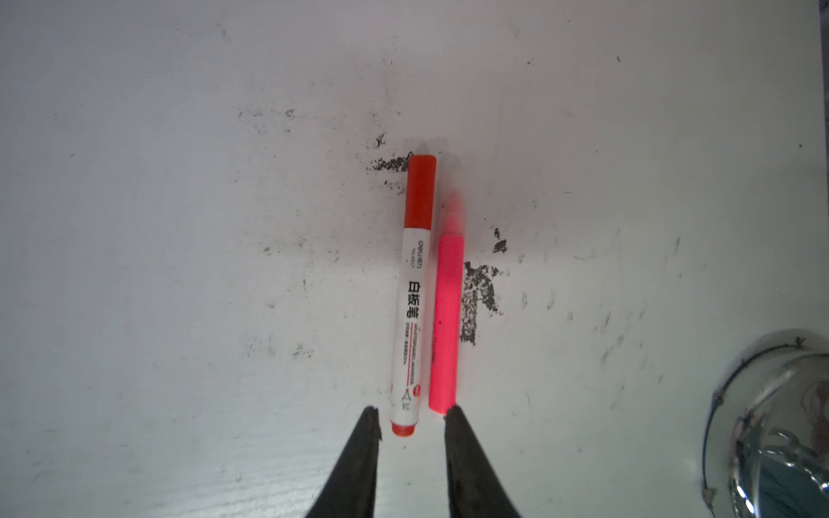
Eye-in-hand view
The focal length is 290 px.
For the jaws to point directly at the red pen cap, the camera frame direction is up.
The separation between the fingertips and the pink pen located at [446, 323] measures 2.9 inches.
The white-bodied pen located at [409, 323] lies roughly 2.8 inches from the fingertips.
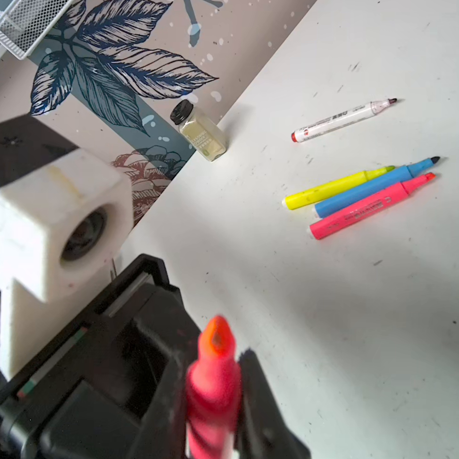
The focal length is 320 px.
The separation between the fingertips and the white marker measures 14.2 inches.
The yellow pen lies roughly 11.3 inches from the fingertips.
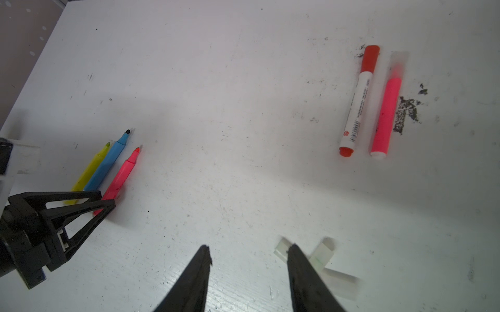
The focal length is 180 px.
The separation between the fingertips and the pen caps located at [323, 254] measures 5.8 inches.
